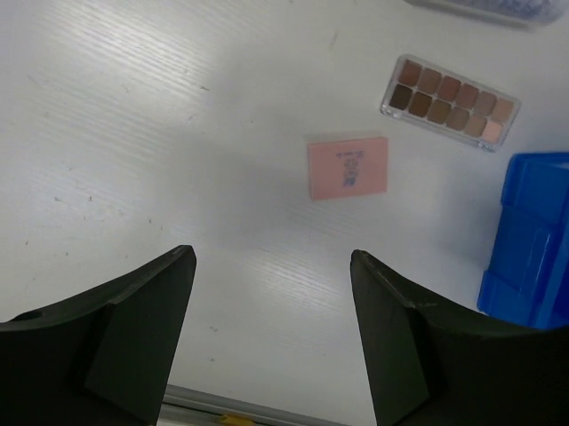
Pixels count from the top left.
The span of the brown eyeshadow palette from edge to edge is 5 centimeters.
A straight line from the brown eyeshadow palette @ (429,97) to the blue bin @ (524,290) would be 21 centimeters long.
